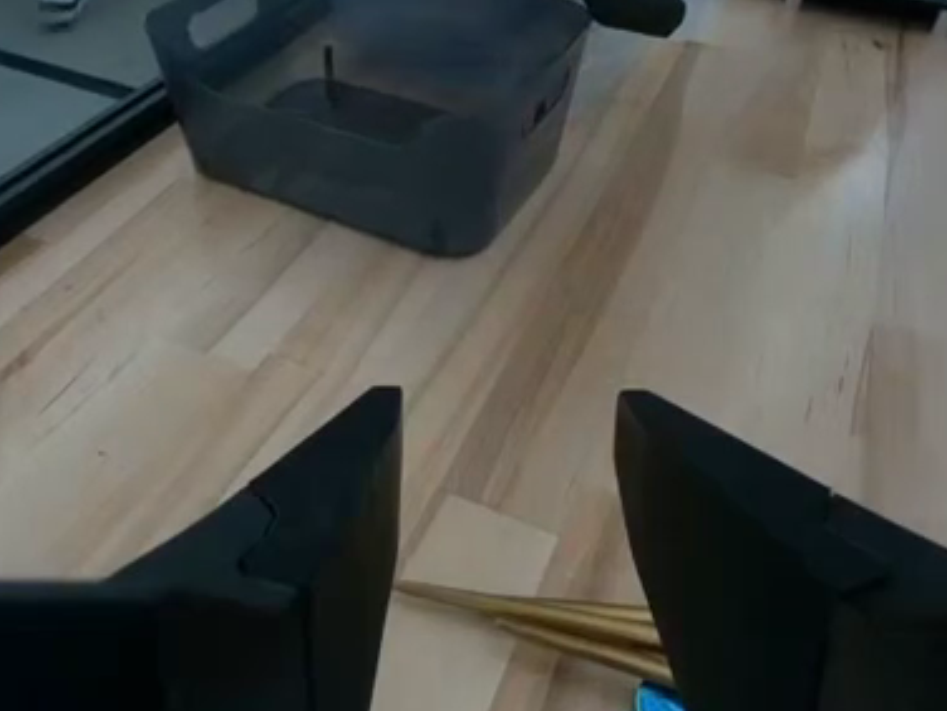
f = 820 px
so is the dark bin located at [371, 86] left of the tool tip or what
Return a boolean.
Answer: true
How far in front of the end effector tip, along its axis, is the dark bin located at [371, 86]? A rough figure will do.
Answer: 43 centimeters.
